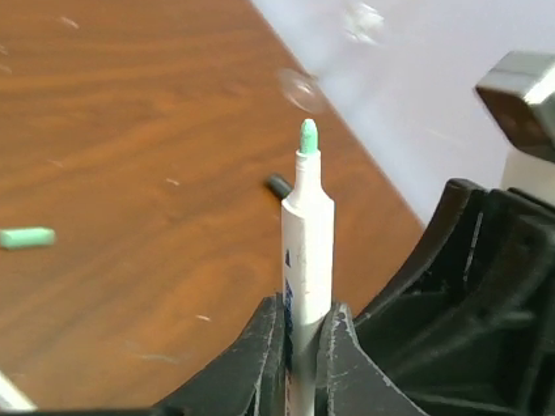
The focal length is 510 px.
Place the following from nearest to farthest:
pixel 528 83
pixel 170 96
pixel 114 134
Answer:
1. pixel 528 83
2. pixel 114 134
3. pixel 170 96

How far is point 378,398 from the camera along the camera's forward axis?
3.09 inches

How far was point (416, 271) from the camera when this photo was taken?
8.79 inches

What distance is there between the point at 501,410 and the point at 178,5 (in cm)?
63.1

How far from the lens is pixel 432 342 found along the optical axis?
193 millimetres

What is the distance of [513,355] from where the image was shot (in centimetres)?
19.0

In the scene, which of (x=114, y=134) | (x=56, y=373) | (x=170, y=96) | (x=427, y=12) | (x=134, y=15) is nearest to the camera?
(x=56, y=373)

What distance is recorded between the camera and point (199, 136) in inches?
22.18

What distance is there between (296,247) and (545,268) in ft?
0.347

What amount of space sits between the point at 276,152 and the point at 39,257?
1.051ft

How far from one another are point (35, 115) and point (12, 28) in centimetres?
9.9

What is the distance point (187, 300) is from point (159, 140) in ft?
0.566

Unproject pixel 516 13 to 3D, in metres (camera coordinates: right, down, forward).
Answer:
(0.324, -0.265, 0.668)

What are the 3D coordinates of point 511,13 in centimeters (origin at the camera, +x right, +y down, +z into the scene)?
(31.8, -26.6, 67.1)

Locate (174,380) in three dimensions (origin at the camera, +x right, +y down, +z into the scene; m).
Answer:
(-0.017, 0.030, 0.089)

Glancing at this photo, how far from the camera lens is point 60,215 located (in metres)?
0.412

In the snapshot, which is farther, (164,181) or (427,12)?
(427,12)

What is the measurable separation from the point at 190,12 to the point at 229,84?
11.9 centimetres

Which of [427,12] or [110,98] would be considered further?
[427,12]

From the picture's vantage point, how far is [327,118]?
2.502ft

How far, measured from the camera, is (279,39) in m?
0.808

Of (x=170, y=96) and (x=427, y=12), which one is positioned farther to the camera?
(x=427, y=12)

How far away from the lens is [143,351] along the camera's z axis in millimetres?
388
